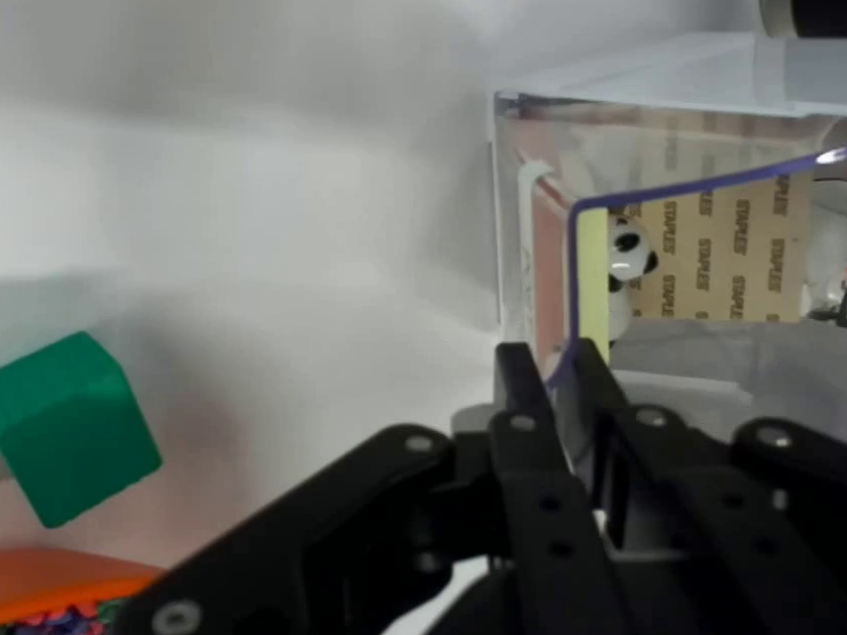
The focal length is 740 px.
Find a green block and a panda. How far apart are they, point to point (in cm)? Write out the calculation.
Green block: at (53, 401), depth ≈ 16.5 cm
Panda: at (632, 257), depth ≈ 22.1 cm
Gap across the image ≈ 14.9 cm
Depth gap = 22.1 − 16.5 = 5.6 cm
Straight-line distance = √(gap across the image² + depth gap²) = √(14.9² + 5.6²) = 15.9 cm
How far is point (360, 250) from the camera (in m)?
0.237
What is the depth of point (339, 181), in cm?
22.4
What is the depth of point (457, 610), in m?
0.089
